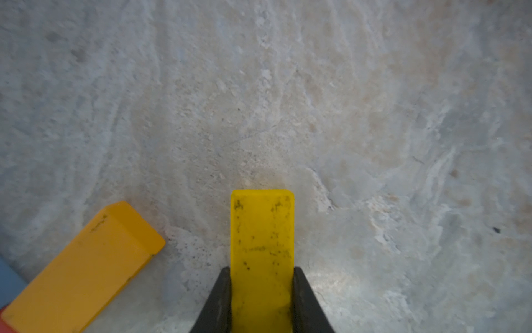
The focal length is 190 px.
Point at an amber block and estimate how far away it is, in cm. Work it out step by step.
Pixel: (86, 268)
Edges: (58, 255), (108, 303)
Size in the image = sqrt((108 - 58)^2 + (303 - 255)^2) = 69 px
Real size: about 2.9 cm
Distance = focal length * real size / size in the image = 190 * 2.9 / 69 = 8.0 cm
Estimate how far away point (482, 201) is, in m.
0.110
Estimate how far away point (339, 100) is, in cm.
10.1
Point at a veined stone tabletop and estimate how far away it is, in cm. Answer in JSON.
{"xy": [287, 100], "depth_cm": 9.9}
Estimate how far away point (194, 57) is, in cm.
9.4
